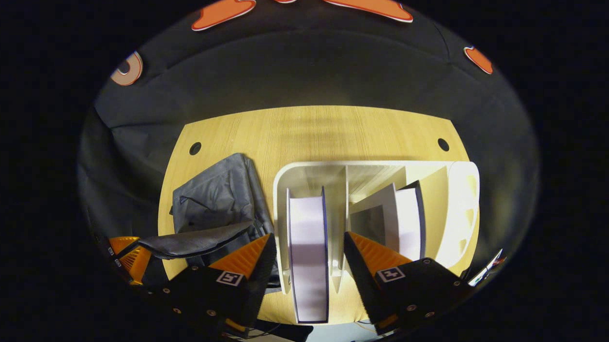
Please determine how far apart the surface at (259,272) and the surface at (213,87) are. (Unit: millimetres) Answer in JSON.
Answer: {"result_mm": 482}
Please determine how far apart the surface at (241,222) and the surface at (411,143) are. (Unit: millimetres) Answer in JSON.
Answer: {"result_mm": 496}
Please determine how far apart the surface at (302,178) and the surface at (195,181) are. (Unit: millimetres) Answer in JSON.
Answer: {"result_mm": 331}
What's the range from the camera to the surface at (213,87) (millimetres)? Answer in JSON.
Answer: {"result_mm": 323}
